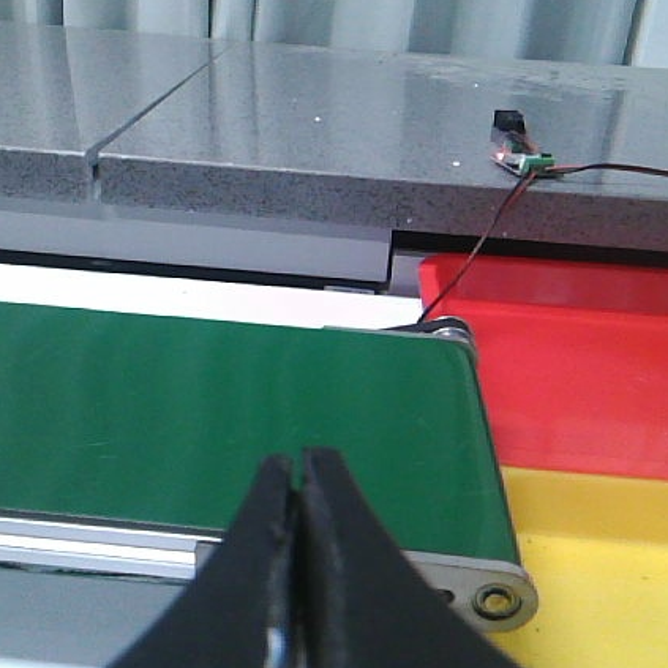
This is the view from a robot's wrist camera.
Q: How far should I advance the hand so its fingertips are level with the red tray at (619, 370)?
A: 36.7 centimeters
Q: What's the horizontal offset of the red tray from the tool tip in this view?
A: Right: 20.8 centimeters
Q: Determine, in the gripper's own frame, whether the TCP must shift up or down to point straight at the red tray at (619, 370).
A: Down
